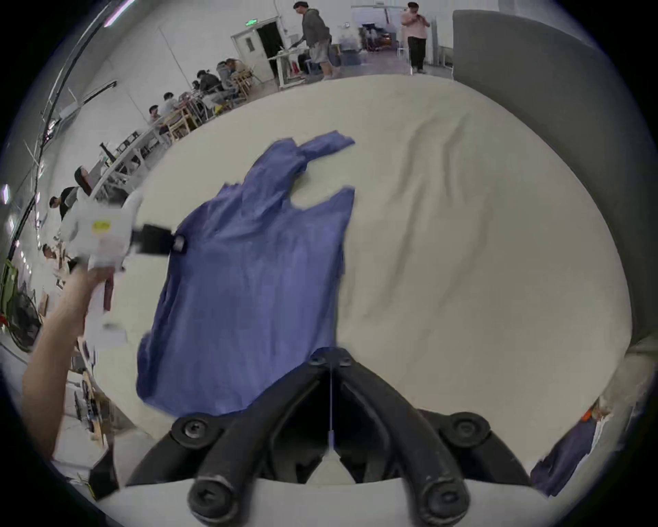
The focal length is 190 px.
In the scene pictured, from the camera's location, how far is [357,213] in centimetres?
27.7

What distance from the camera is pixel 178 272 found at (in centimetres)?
30.0

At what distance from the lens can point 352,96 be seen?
1.780 ft

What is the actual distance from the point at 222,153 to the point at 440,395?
0.767 meters

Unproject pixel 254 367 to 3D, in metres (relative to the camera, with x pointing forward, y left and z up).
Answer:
(0.209, 0.093, -0.129)

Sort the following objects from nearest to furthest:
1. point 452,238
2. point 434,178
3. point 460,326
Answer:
point 460,326 → point 452,238 → point 434,178

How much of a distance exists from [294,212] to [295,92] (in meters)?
0.900

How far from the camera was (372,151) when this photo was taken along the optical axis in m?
0.344

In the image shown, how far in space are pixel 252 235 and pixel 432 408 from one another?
0.340 meters

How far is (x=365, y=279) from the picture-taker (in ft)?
0.755

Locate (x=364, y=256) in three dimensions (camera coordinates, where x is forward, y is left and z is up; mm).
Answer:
(244, -45, 10)

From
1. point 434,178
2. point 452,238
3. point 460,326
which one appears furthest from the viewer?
point 434,178

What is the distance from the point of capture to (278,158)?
1.103 feet

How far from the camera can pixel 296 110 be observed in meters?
0.554

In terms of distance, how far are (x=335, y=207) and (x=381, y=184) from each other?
90 mm

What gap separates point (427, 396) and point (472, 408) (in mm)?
63

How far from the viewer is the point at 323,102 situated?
1.815 ft

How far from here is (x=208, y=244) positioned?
1.024 ft

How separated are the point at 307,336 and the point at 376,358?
0.261 feet

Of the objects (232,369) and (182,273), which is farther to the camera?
(182,273)

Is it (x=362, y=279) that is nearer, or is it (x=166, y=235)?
(x=362, y=279)

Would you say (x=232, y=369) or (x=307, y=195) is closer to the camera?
(x=232, y=369)

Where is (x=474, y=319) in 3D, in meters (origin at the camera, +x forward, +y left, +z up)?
(0.180, -0.169, -0.065)
